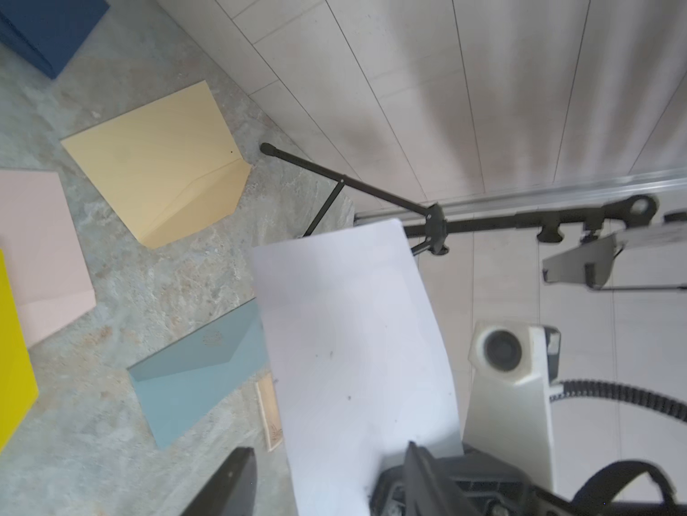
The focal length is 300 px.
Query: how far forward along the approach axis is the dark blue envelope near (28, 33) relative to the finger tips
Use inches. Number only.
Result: 10.8
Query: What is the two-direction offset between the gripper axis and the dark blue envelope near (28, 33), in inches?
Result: left by 10.6 / up by 6.1
